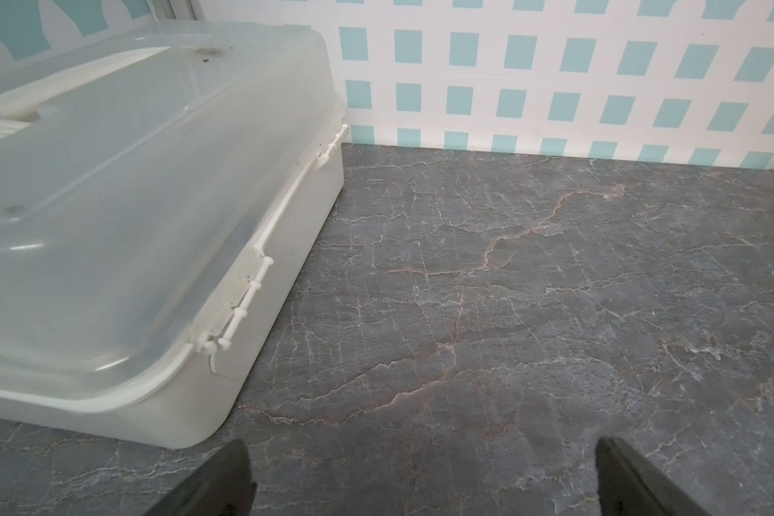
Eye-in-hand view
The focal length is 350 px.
[INFO] the white storage box @ [129, 175] from gripper fingertips: 137 mm.
